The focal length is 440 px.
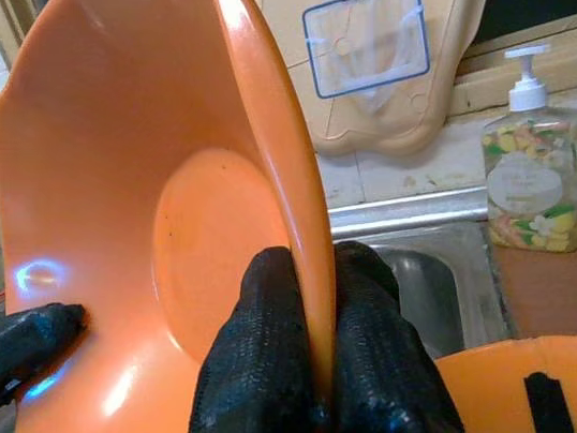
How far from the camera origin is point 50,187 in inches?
8.15

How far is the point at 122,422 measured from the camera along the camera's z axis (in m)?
0.185

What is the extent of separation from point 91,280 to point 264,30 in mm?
179

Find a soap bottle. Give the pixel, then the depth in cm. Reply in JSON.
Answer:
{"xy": [529, 174], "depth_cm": 39.1}

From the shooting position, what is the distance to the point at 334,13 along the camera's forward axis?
1.577 feet

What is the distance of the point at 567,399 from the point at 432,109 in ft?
1.198

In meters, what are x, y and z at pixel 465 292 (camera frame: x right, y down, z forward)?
(0.154, 0.066, 0.377)

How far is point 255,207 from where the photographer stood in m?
0.152

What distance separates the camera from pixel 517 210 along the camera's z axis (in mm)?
411

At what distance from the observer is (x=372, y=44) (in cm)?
48.0

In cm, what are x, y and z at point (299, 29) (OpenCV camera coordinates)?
(1.3, -23.1, 53.3)

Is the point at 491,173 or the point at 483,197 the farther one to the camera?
the point at 483,197

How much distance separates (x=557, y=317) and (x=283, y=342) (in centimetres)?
33.5

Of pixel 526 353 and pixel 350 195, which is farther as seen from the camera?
pixel 350 195

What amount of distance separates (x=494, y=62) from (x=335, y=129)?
0.197 metres

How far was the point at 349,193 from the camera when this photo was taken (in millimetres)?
596

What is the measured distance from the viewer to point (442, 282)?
16.99 inches
